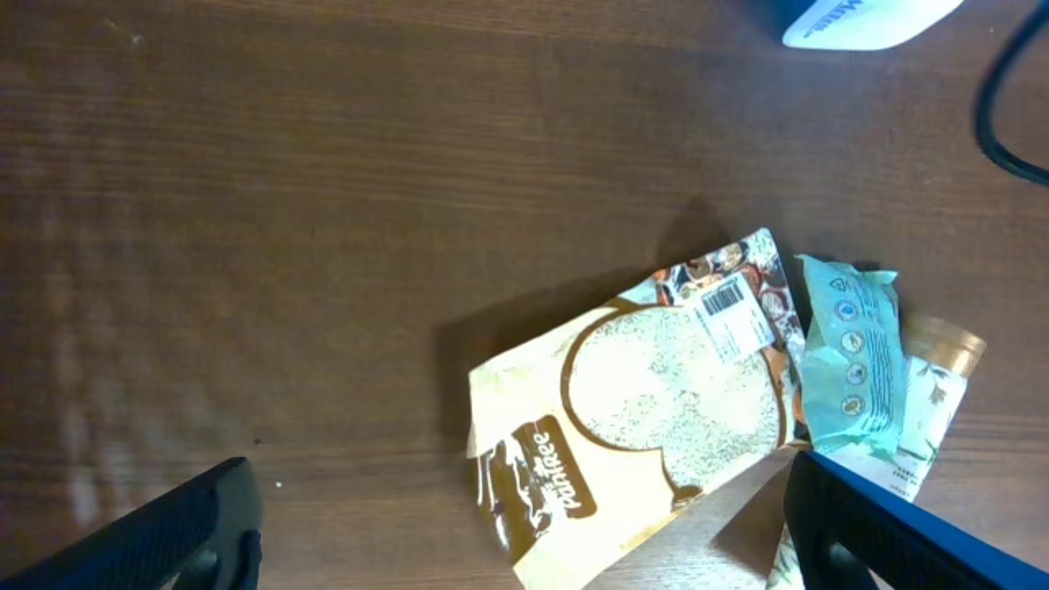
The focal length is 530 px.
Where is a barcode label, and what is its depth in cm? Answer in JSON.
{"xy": [718, 300], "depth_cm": 33.2}
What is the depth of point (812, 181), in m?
0.35
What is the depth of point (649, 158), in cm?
33.6
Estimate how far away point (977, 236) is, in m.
0.38
